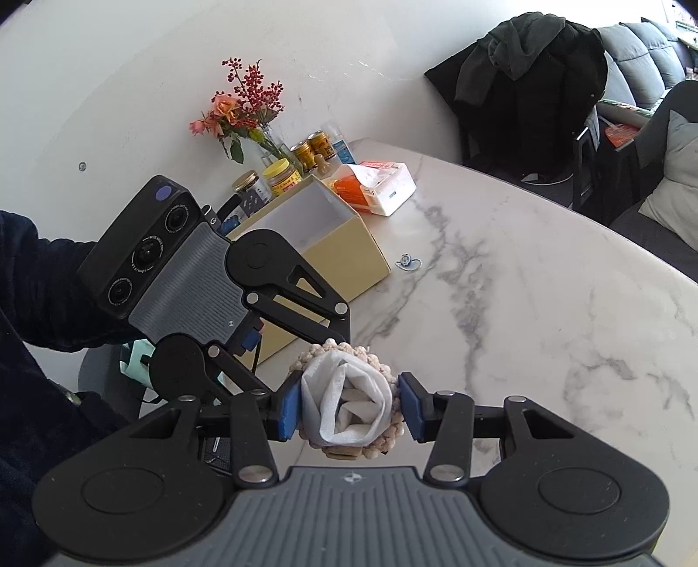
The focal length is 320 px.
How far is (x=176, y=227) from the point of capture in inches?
6.20

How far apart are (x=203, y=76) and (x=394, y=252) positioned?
75.2 centimetres

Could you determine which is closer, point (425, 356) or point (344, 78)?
point (425, 356)

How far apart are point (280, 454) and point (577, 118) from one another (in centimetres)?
110.4

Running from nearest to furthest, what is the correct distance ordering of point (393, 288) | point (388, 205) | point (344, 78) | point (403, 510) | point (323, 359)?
point (403, 510) → point (323, 359) → point (393, 288) → point (388, 205) → point (344, 78)

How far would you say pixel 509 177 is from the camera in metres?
0.978

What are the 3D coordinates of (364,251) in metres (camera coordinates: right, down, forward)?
(0.017, -0.069, 0.443)

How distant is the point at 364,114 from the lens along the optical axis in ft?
3.079

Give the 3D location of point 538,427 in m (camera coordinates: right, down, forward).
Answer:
(0.047, 0.032, 0.068)

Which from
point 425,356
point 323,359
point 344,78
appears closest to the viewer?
point 323,359

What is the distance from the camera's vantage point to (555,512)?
0.130 ft

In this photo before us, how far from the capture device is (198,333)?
170 millimetres

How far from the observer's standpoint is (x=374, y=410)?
12.9 cm

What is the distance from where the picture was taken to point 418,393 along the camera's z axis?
103mm

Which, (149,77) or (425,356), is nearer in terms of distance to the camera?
(425,356)

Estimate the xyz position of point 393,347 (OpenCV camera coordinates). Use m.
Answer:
(0.052, 0.057, 0.398)

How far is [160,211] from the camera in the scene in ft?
0.468

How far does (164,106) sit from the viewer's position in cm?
68.2

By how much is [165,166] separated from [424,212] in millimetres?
750

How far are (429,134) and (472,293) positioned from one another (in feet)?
2.961

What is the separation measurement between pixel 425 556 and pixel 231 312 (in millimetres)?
164

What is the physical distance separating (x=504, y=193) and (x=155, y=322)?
0.529 metres

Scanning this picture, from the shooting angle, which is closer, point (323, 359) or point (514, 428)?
point (514, 428)
